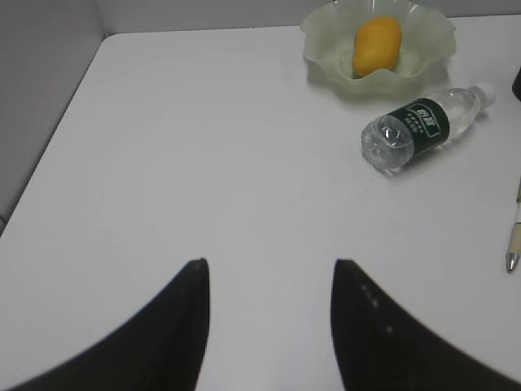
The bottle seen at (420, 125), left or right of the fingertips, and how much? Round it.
16 cm right
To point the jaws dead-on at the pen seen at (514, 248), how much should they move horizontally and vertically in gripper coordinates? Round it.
23 cm right, 11 cm down
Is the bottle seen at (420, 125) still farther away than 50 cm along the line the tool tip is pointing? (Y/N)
N
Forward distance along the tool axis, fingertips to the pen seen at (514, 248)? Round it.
22 cm
